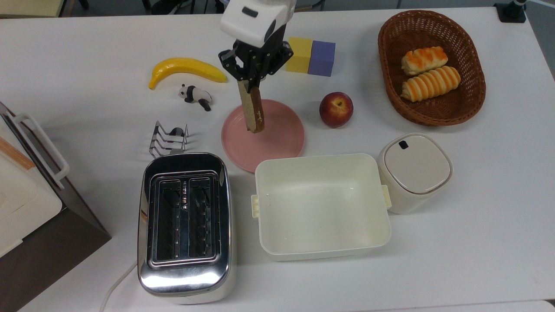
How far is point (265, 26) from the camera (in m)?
0.51
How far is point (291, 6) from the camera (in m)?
0.54
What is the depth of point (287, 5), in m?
0.53
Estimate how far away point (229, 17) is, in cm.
51.0
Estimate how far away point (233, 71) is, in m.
0.65
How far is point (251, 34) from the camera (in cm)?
50.8
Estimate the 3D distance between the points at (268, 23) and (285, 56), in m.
0.16
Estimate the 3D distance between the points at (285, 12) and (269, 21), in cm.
3.3
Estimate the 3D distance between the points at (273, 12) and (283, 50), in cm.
15.0
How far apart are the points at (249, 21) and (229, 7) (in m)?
0.04
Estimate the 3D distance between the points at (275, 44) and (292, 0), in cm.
8.3
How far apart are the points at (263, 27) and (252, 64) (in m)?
0.14
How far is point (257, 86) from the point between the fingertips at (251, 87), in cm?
1.9
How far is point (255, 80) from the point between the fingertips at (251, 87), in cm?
2.5
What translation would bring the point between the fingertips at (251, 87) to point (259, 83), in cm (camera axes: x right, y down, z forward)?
1.6, -0.4, -1.9
